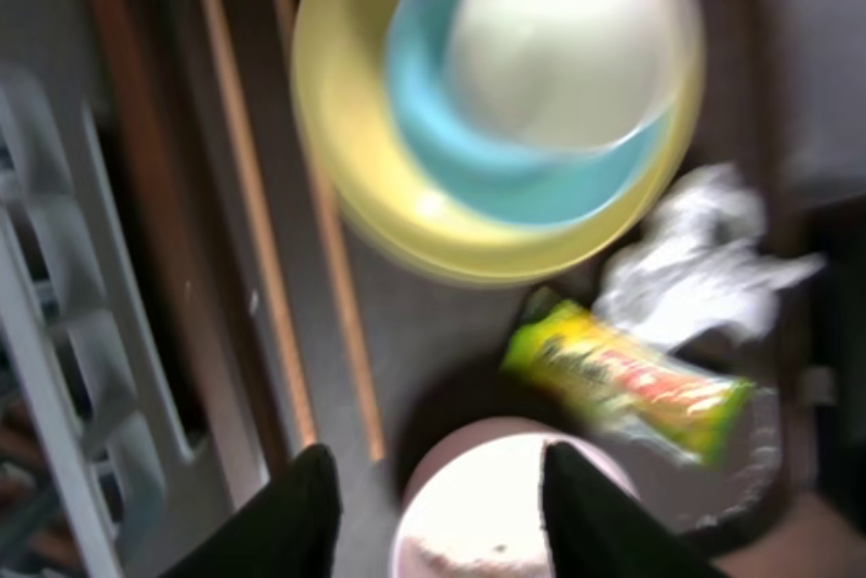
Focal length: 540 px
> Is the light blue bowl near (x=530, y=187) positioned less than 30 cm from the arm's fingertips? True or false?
true
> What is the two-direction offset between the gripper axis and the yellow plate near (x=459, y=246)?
Shift 1.3 cm right and 2.7 cm down.
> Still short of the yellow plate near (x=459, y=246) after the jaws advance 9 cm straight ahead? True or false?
true
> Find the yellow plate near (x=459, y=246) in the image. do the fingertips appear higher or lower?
In the image, the fingertips appear lower than the yellow plate near (x=459, y=246).
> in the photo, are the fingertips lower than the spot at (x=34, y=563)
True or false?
False.
